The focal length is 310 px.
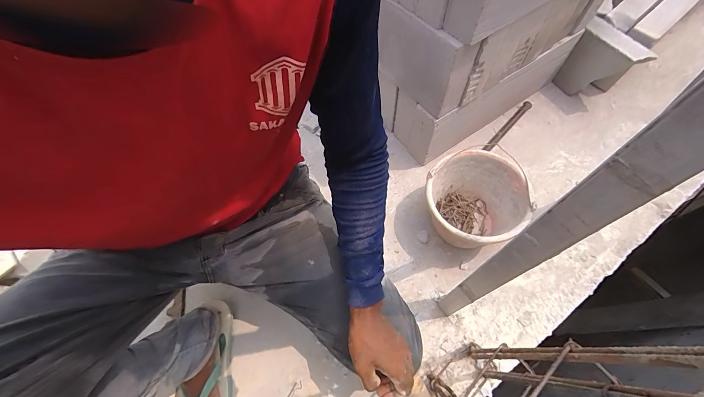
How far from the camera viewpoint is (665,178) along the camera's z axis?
0.197m

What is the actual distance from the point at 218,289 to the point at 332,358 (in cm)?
32.9

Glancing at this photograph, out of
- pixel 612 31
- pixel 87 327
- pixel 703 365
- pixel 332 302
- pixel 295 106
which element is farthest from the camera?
pixel 612 31

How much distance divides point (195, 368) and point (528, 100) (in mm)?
1188

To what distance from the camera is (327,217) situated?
0.570 metres

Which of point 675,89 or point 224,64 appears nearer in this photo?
point 224,64

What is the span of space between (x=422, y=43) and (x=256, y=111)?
500 millimetres

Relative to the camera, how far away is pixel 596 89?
1035 millimetres

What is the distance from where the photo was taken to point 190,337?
59.6 centimetres

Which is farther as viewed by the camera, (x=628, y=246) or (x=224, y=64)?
(x=628, y=246)

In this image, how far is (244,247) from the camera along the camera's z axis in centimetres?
49.5

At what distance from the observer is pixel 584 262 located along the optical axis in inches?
30.63

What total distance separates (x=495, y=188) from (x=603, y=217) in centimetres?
58.5

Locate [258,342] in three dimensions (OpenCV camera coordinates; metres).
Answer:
(-0.220, 0.340, 0.729)

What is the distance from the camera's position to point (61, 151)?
0.657 ft

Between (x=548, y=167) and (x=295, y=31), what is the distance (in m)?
0.906

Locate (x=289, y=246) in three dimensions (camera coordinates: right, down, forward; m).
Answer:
(-0.106, 0.080, 0.523)

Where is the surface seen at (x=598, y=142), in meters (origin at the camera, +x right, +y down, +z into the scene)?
(0.775, -0.177, 0.974)

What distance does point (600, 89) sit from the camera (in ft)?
3.382

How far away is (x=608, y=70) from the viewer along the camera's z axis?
0.938 metres

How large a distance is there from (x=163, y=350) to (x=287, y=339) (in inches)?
10.40

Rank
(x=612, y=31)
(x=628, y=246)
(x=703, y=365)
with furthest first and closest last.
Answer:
1. (x=612, y=31)
2. (x=628, y=246)
3. (x=703, y=365)

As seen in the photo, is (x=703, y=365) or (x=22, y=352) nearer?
(x=703, y=365)
